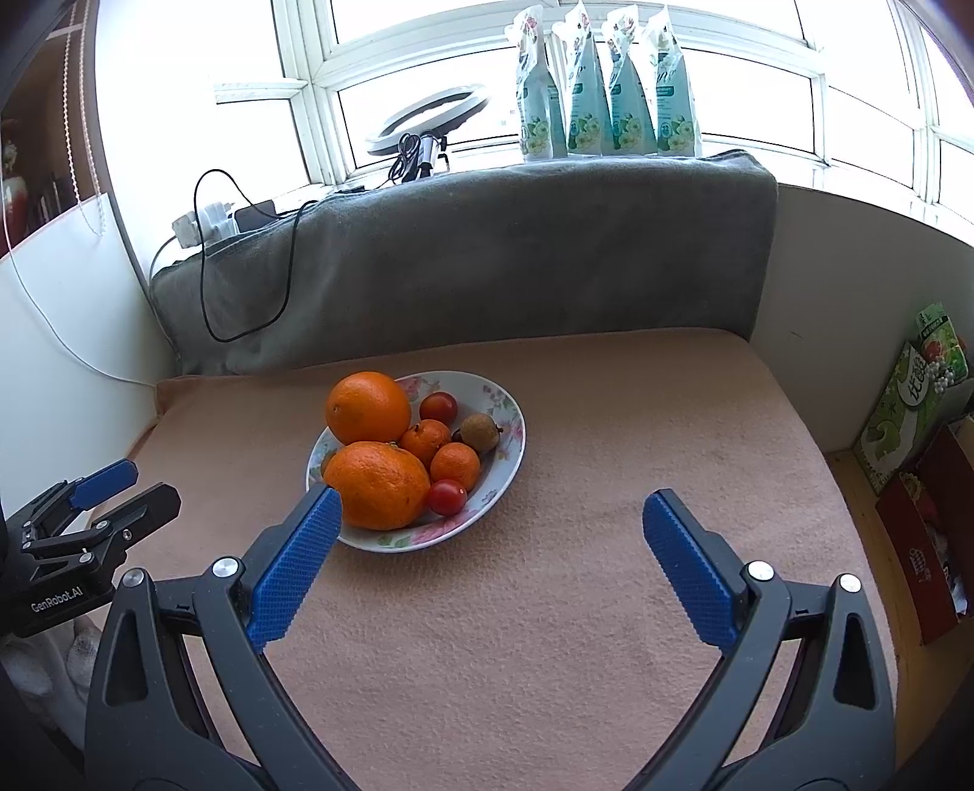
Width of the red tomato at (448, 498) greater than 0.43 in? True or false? true
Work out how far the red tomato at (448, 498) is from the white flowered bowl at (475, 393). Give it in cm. Close to 11.3 cm.
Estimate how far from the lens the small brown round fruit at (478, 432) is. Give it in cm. I'd say 26.6 cm.
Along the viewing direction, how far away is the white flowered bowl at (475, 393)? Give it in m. 0.321 m, roughly.
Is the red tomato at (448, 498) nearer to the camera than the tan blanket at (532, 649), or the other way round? Closer: the tan blanket
